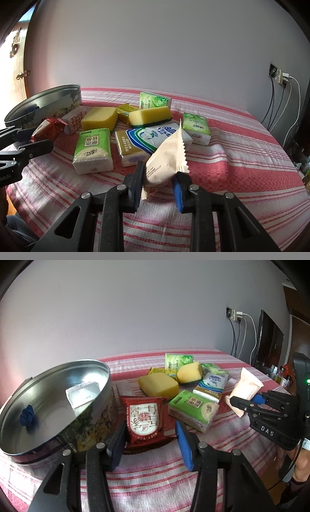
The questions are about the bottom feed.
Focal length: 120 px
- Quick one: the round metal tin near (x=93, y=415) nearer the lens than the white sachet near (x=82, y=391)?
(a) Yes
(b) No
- a
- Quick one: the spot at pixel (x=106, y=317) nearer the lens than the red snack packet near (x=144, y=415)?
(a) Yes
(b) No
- b
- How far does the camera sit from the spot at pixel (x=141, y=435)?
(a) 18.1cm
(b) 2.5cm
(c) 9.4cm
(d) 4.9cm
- c
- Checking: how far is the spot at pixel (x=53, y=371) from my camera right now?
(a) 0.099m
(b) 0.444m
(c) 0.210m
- c
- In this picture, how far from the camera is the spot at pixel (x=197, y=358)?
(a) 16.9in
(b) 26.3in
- a
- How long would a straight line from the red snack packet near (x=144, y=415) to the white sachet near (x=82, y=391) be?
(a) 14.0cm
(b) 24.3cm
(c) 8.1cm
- a
